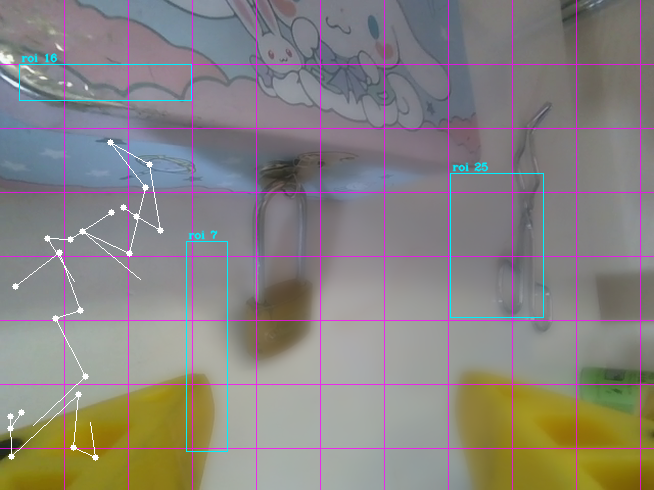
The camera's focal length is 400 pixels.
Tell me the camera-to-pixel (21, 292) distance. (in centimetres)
Roughly 12.1 cm.
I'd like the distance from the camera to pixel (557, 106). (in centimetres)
The camera is 52.5 cm from pixel (557, 106).
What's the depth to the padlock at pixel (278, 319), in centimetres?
Estimated at 16.0 cm.
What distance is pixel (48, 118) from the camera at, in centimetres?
About 7.4 cm.
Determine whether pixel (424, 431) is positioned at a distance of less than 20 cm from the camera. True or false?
false
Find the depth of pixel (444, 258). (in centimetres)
I'd estimate 28.4 cm.
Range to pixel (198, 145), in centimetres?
Estimated at 10.0 cm.
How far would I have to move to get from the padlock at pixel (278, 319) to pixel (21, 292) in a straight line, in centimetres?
About 8.4 cm.
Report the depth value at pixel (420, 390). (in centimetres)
The camera is 24.4 cm from pixel (420, 390).
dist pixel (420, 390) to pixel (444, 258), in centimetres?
Approximately 9.2 cm.
